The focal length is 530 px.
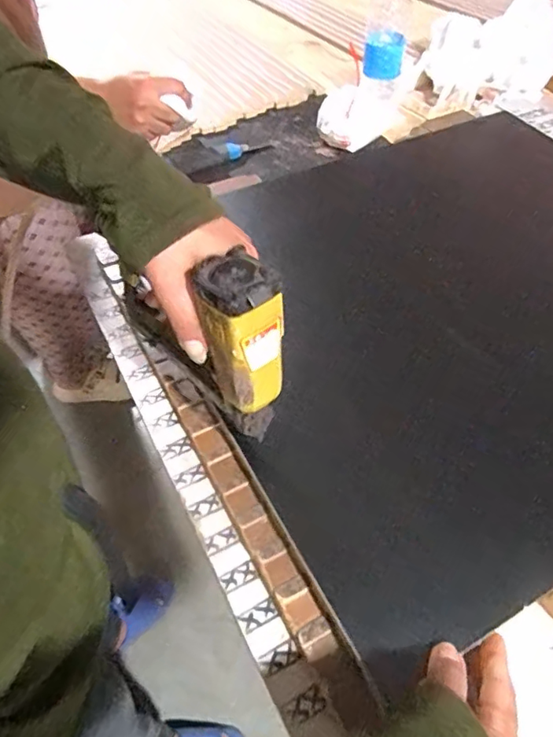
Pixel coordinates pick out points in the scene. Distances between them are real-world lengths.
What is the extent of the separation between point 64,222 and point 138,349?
62.0 centimetres

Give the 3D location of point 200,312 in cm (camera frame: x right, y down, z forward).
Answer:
(-4.6, -3.4, 32.2)

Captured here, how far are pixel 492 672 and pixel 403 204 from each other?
2.162 feet

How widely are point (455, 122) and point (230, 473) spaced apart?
2.034ft

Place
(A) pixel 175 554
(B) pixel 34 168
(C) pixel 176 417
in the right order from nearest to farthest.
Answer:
(B) pixel 34 168 → (C) pixel 176 417 → (A) pixel 175 554

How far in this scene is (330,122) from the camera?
765mm

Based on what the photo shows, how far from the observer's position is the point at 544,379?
73.6cm

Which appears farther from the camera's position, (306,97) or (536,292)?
(306,97)

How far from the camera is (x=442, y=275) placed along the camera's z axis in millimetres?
809

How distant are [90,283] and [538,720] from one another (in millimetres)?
555

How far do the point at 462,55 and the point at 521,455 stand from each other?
65.5 centimetres

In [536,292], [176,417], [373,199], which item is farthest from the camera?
[373,199]

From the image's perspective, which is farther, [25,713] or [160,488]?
[160,488]

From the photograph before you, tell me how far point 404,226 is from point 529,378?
0.293 meters

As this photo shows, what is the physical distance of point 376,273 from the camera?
0.836 m

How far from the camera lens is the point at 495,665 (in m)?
0.320

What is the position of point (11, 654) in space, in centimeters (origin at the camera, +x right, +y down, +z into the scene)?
(-16.0, 17.3, 31.9)

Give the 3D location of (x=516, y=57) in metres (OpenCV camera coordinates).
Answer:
(0.380, -0.492, 0.840)

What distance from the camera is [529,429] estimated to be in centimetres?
75.8

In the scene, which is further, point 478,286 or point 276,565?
point 478,286

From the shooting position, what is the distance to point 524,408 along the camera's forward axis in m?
0.759

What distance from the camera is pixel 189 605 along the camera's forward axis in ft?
3.820

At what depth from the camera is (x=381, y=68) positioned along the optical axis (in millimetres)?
809
